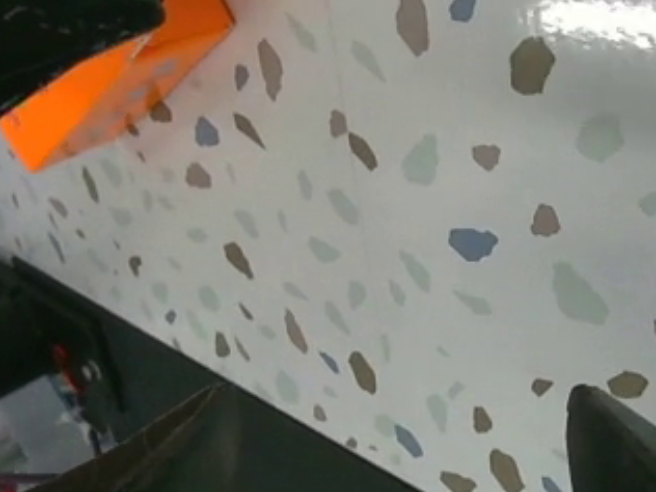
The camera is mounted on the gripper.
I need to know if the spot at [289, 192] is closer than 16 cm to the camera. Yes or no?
No
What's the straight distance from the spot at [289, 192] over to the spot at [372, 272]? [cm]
4.5 cm
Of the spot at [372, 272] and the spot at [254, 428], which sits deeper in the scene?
The spot at [254, 428]
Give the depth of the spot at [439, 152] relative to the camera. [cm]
23.7 cm
